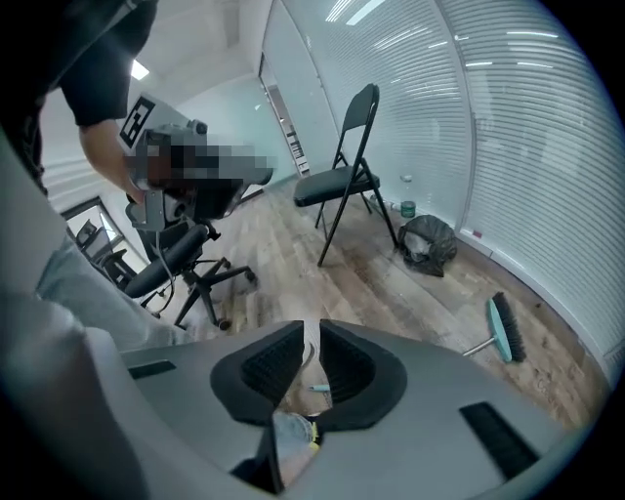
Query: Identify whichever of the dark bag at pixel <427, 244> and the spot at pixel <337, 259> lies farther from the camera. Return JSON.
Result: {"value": "spot at pixel <337, 259>"}
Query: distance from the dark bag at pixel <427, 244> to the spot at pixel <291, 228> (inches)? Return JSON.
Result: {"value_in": 40.3}
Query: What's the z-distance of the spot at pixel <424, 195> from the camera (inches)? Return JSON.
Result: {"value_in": 29.6}
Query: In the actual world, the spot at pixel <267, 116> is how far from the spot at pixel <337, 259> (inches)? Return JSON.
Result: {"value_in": 130.8}
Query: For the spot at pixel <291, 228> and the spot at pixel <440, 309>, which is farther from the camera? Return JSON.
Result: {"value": "spot at pixel <291, 228>"}
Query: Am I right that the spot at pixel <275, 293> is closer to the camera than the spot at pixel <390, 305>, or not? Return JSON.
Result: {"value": false}
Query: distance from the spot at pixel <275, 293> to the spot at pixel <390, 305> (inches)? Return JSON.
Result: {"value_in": 22.3}
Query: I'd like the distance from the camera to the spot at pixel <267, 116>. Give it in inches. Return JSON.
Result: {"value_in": 93.2}
